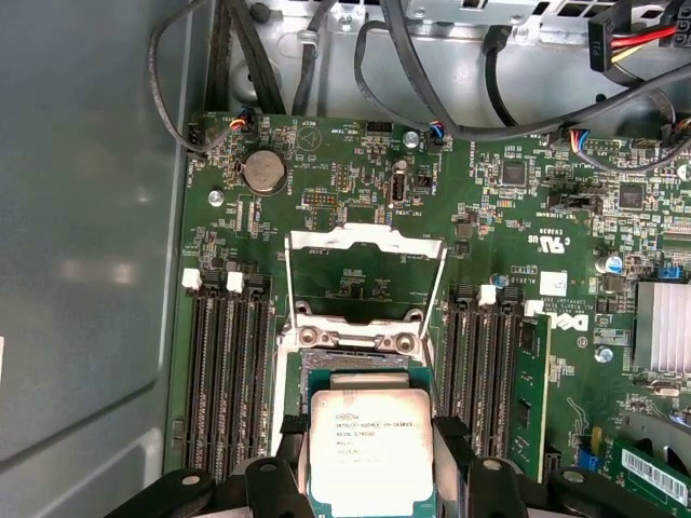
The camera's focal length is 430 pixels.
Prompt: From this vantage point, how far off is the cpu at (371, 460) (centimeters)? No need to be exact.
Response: 14 cm

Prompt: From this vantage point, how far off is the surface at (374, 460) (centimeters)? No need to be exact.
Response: 14 cm

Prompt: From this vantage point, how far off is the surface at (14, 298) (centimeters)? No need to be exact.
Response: 11 cm

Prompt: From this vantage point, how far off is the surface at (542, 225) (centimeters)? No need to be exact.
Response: 21 cm

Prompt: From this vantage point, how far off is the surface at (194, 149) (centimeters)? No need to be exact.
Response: 20 cm

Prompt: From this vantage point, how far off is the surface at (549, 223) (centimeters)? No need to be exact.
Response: 21 cm

